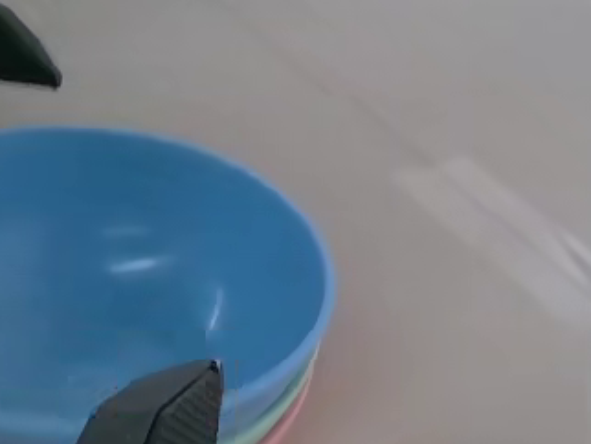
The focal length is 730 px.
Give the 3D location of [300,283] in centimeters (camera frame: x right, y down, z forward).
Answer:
(0.2, 2.0, 23.3)

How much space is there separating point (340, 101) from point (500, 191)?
117 millimetres

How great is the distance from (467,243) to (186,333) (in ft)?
0.54

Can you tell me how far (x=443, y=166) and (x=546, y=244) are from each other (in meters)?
0.08

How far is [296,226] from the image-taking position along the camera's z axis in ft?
0.78

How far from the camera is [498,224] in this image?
1.253ft

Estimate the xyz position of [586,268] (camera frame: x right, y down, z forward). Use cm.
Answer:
(14.9, 2.4, 36.2)

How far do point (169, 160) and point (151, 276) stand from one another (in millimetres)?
43

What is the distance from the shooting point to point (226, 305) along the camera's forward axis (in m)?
0.26

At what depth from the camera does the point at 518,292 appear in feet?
1.12

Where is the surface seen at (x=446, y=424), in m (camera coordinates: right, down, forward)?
(0.058, 0.078, 0.271)

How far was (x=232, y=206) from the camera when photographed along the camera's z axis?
9.99 inches

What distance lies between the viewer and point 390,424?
26.8cm

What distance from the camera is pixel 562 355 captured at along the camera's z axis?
0.31 meters

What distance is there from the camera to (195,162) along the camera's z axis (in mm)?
252

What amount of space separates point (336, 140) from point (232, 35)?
0.13 metres

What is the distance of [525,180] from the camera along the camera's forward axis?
41.9cm

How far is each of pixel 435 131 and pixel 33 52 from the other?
234mm
